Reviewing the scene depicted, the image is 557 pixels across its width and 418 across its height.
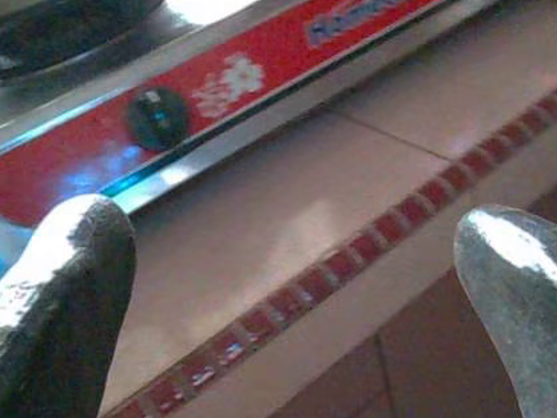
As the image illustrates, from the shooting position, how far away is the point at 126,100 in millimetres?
338

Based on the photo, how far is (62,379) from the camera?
0.223ft

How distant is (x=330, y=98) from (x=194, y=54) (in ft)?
0.340

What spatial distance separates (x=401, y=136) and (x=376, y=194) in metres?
0.063

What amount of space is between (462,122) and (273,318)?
7.65 inches

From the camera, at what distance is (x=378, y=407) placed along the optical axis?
0.519 metres

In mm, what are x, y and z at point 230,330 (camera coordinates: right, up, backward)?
(-25, -64, -285)

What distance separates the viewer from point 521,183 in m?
0.374

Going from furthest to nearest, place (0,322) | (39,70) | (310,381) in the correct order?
(39,70) > (310,381) > (0,322)

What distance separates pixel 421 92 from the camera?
414 mm

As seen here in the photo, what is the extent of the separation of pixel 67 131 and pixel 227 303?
0.470ft

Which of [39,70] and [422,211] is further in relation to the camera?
[39,70]

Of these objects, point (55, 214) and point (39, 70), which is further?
point (39, 70)

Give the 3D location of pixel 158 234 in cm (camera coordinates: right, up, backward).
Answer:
(-8.0, -1.7, -36.1)

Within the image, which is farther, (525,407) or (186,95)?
(186,95)

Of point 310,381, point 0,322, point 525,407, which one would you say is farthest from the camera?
point 310,381

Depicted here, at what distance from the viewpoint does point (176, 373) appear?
0.899 ft

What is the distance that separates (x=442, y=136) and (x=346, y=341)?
15.1 centimetres

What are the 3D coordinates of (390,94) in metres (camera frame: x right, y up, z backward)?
(0.087, 0.089, -0.423)

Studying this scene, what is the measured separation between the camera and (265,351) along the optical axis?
0.287 m

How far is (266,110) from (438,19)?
0.547 ft

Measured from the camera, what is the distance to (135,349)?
0.288 m

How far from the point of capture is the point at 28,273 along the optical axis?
70 millimetres
